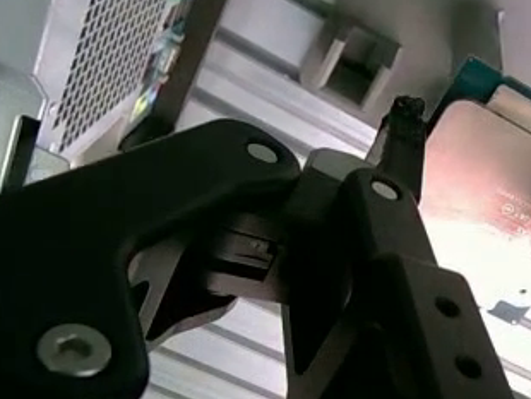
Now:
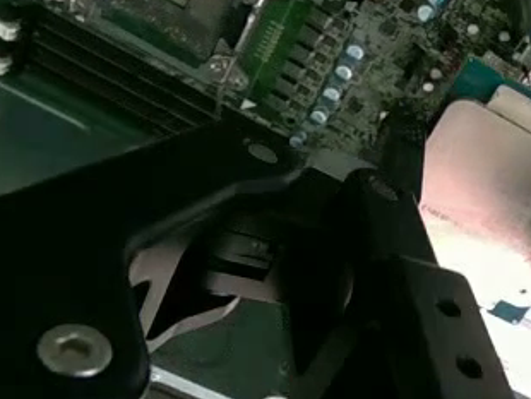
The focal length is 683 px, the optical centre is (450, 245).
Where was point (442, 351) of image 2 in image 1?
on the gripper
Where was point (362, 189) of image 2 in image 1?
on the gripper
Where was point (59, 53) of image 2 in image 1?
out of view
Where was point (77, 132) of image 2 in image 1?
out of view
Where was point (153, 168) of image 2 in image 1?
on the gripper
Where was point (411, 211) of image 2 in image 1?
on the gripper
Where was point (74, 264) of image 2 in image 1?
on the gripper
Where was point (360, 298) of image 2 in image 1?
on the gripper
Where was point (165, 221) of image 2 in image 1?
on the gripper
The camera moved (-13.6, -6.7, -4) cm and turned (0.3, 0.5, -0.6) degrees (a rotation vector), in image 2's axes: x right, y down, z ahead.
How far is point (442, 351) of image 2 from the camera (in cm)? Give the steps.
In image 1: it moves with the camera, so can't triangulate
Depth ≈ 7.8 cm
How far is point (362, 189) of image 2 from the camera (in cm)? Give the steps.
In image 1: it moves with the camera, so can't triangulate
Depth ≈ 10.9 cm
